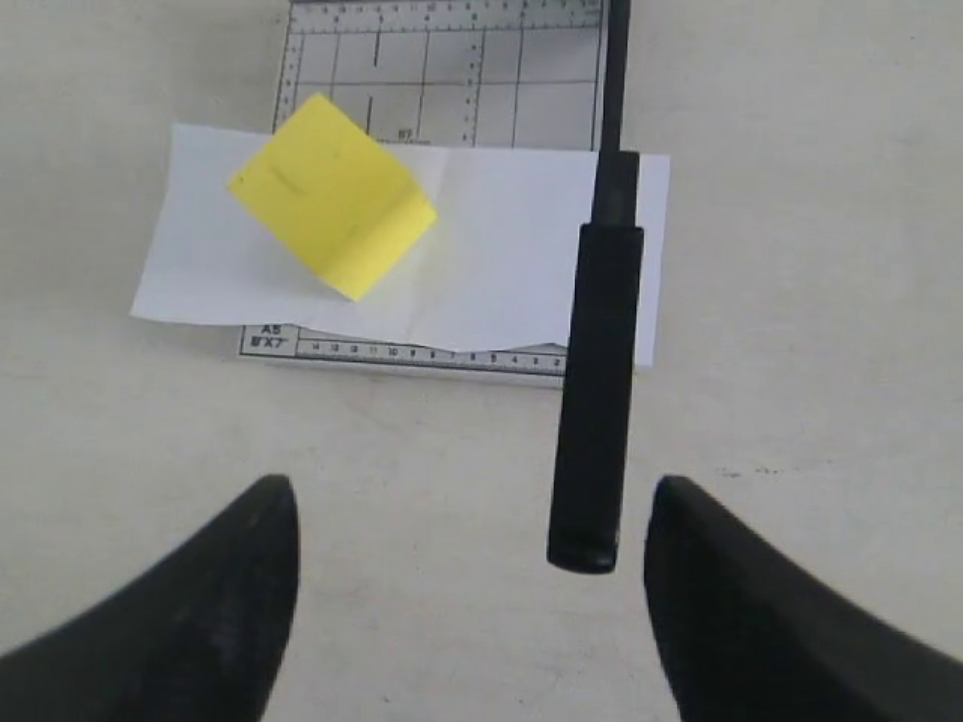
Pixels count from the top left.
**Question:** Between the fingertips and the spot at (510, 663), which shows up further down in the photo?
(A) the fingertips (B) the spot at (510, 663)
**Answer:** B

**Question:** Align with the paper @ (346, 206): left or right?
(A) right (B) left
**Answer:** B

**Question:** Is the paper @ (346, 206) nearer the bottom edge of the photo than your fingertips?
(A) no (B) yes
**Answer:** A

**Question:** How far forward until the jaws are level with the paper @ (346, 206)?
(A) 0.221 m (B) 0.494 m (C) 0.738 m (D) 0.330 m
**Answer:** A

